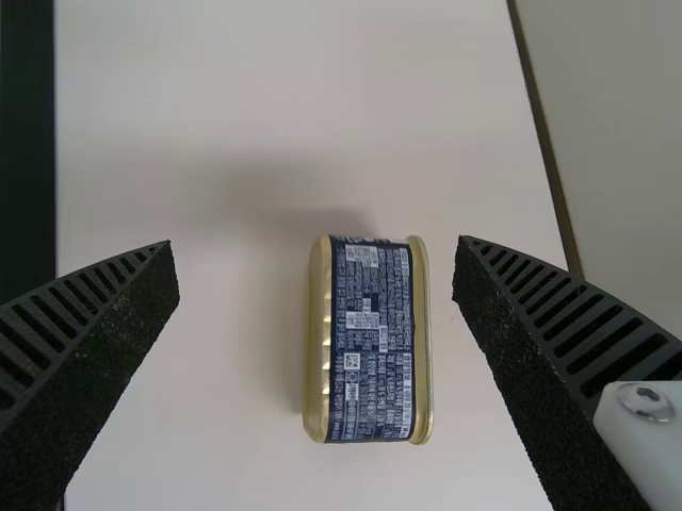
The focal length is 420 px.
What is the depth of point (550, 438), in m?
0.074
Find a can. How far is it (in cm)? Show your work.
Position in the image: (368, 393)
Endpoints: (367, 440), (369, 238)
Apparent size = sqrt((369 - 367)^2 + (440 - 238)^2) = 202 px
True size ≈ 9.2 cm
Depth = focal length * true size / apparent size = 420 * 9.2 / 202 = 19.1 cm
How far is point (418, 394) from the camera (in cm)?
19.0
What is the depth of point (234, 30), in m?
0.251
